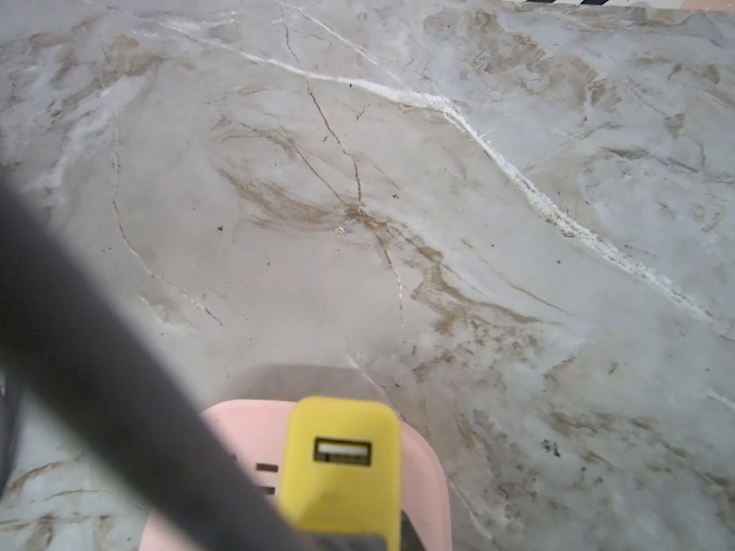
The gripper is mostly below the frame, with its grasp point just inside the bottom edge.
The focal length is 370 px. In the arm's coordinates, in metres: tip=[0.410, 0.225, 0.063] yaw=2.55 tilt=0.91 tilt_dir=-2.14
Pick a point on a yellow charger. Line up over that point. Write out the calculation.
Yellow charger: at (358, 500)
Where the gripper would land: (336, 531)
Offset right in the image ≈ 0.005 m
Offset up in the image ≈ 0.007 m
Image right, in the arm's axes = (cos(yaw), sin(yaw)) = (cos(2.55), sin(2.55)) = (-0.830, 0.558)
Image up, in the arm's axes = (-sin(yaw), cos(yaw)) = (-0.558, -0.830)
Move = offset right × image right + offset up × image up = 0.005 × (-0.830, 0.558) + 0.007 × (-0.558, -0.830) = (-0.008, -0.003) m
Goal = tip + move = (0.410, 0.225) + (-0.008, -0.003) = (0.402, 0.222) m
Distance to move = √((-0.008)² + (-0.003)²) = 0.009 m
Lined up already (within 0.02 m)? 0.009 < 0.02, so yes
